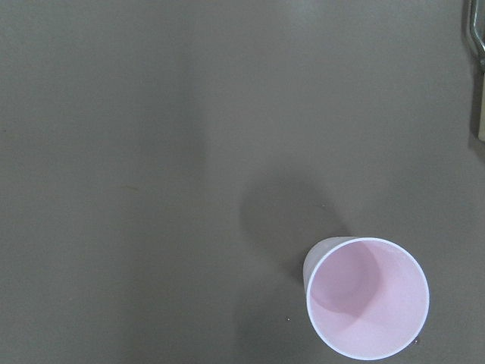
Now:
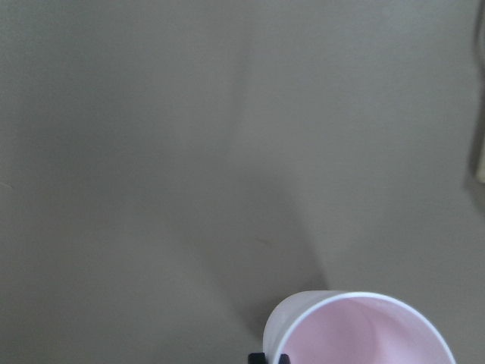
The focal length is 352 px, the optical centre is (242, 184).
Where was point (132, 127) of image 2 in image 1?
[221, 139]
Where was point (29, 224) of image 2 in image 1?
[160, 219]
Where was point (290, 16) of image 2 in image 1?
[327, 36]
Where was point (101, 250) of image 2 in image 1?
[213, 232]
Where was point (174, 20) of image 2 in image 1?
[240, 55]
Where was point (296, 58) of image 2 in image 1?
[336, 67]
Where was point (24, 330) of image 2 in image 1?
[167, 295]
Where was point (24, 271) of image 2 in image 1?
[161, 253]
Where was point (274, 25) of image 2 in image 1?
[316, 45]
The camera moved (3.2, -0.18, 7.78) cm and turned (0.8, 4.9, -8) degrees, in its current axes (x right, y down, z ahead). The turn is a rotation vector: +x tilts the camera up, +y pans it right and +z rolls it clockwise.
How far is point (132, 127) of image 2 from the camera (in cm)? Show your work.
Same point in image 1: (221, 139)
Lens distortion: small
Corrected for the turn = (221, 139) rotated by (-0.8, -4.9, 8) degrees = (197, 139)
Disparity in x = 197 − 132 = 65 px
Pixels from centre = 197 − 242 = -45 px
Depth = (focal length × move right − pixels from centre × move ahead) ÷ disparity = (352 × 3.2 − (-45) × 7.78) ÷ 65 = (1126.4 − (-350.1)) ÷ 65 = 1476.5 ÷ 65 = 22.7 cm
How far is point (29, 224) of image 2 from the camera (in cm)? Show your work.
Same point in image 1: (160, 219)
Lens distortion: small
Corrected for the turn = (160, 219) rotated by (-0.8, -4.9, 8) degrees = (123, 211)
Disparity in x = 123 − 29 = 94 px
Pixels from centre = 123 − 242 = -119 px
Depth = (focal length × move right − pixels from centre × move ahead) ÷ disparity = (352 × 3.2 − (-119) × 7.78) ÷ 94 = (1126.4 − (-925.82)) ÷ 94 = 2052.22 ÷ 94 = 21.8 cm
